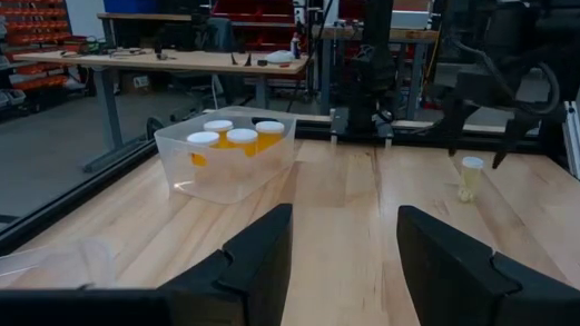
| closest between point x=428, y=10 and point x=110, y=128 | Point x=428, y=10 |
| point x=0, y=124 distance to camera | 13.4 ft |
| camera depth of point x=454, y=297 | 0.2 ft |
